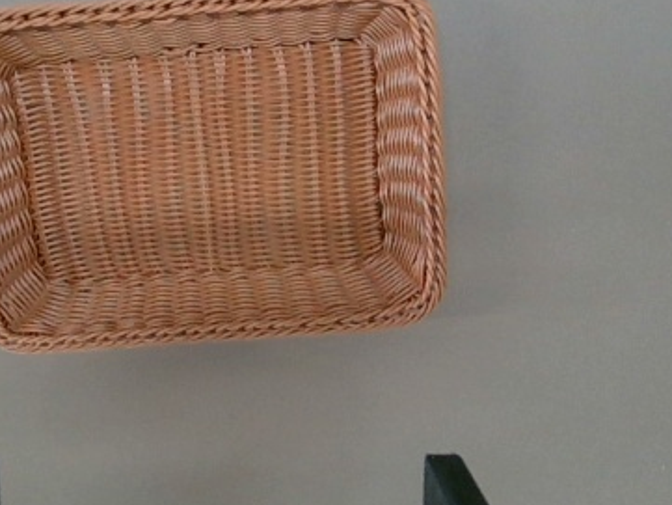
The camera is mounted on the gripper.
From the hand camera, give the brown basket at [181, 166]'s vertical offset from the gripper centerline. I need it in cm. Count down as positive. -5
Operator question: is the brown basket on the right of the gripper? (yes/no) no
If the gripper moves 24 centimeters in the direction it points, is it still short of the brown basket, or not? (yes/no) yes
